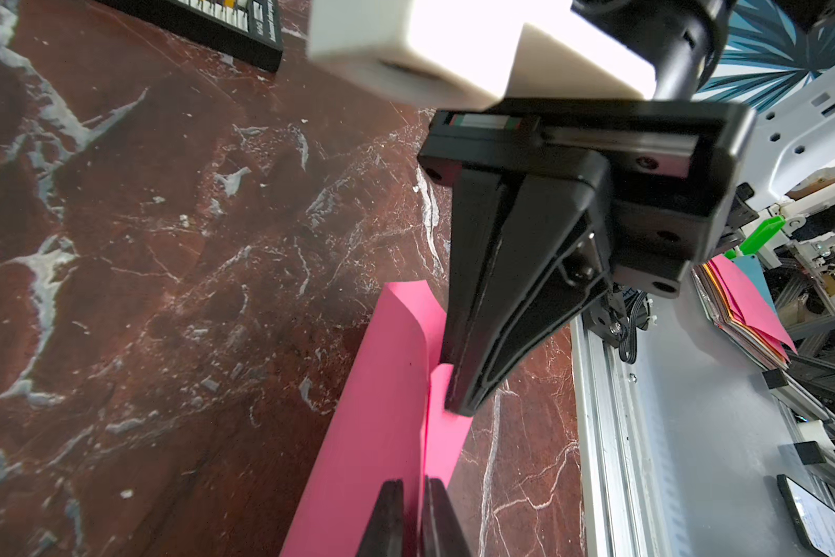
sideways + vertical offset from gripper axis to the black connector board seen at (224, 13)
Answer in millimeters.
Left: 126 millimeters, up: 139 millimeters.
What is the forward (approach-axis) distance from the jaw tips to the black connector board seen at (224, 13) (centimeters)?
23.2 centimeters.
